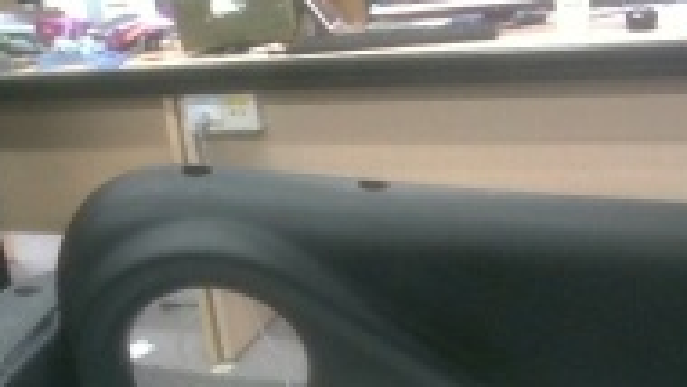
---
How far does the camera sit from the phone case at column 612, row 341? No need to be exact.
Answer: approximately 3 inches
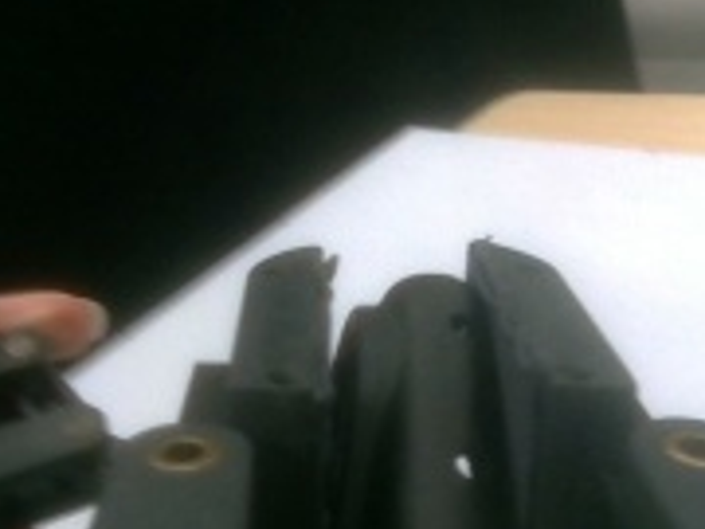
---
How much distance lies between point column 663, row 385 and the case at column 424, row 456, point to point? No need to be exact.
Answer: approximately 10 inches
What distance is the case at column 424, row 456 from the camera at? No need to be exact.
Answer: approximately 3 inches
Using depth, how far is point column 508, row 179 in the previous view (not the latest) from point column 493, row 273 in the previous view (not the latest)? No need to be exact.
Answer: approximately 61 inches
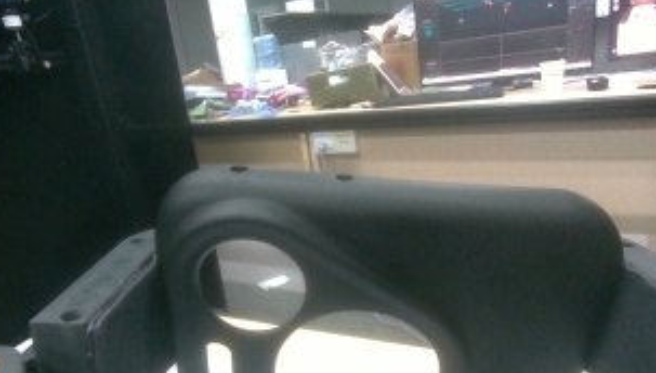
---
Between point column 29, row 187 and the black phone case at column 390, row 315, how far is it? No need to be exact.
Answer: approximately 59 inches
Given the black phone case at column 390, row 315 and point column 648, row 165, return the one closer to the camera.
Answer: the black phone case at column 390, row 315
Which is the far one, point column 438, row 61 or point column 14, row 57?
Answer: point column 438, row 61
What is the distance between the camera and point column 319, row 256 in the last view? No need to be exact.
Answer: approximately 3 inches
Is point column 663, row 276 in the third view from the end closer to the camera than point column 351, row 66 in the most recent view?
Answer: yes
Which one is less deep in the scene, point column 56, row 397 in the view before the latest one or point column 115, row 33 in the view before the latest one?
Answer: point column 56, row 397 in the view before the latest one
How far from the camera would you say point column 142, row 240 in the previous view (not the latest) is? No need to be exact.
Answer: approximately 45 inches
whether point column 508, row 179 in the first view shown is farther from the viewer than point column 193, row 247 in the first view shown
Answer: yes
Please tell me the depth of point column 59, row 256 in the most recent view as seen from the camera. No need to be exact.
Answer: approximately 55 inches
